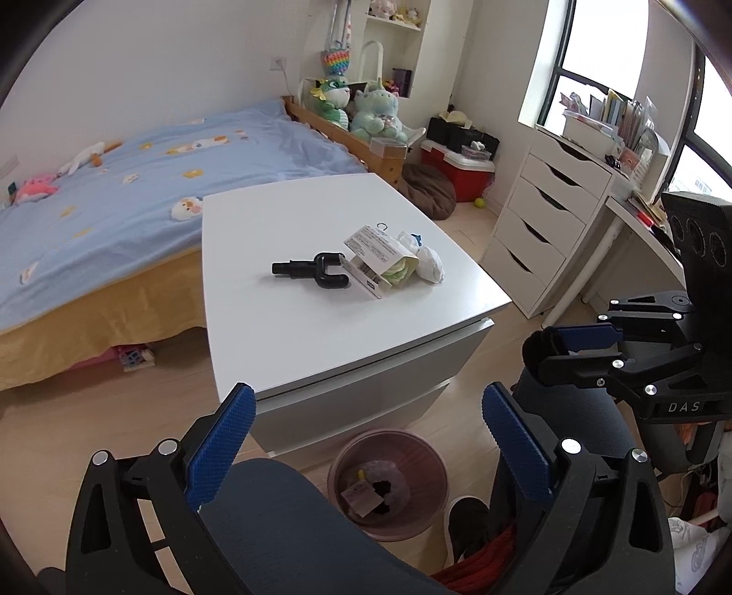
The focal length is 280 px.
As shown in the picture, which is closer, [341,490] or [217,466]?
[217,466]

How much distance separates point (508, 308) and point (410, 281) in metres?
0.906

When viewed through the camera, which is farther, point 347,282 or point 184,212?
point 184,212

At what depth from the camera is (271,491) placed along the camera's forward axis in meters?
0.192

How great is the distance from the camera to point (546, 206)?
819 mm

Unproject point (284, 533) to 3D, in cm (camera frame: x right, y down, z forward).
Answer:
(-6.5, 17.0, 15.7)

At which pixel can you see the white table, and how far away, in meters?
(293,320), 0.265 meters

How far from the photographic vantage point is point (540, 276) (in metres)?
0.936

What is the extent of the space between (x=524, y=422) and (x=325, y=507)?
0.214 m

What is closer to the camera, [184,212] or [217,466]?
[217,466]

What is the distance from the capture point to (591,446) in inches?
7.68

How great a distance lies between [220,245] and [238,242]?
2.5cm

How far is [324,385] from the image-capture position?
0.272 meters

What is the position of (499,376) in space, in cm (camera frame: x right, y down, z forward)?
(42.7, 21.7, 83.9)

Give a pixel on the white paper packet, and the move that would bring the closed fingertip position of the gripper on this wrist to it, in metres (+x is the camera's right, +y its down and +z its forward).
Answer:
(372, 256), offset (0.003, -0.090, 0.153)

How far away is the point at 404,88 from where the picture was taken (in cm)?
129.0

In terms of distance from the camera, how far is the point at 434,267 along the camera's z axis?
0.306 meters

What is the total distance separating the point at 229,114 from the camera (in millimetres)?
1046

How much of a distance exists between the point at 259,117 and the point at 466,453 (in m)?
1.605
